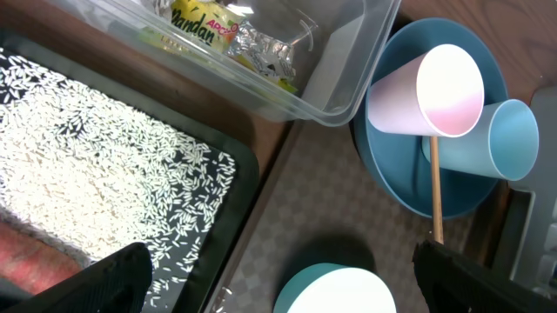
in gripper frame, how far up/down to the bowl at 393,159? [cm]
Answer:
Down 6.9 cm
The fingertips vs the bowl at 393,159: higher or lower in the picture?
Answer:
Lower
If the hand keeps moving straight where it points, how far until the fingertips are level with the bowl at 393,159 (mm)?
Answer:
Around 212 mm
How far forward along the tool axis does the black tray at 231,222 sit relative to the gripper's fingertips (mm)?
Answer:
Around 129 mm
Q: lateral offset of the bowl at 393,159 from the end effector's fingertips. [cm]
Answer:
Right 12.7 cm
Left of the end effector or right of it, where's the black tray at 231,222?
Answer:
Left
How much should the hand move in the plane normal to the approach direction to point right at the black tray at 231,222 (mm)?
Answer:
Left 43 mm and down 90 mm
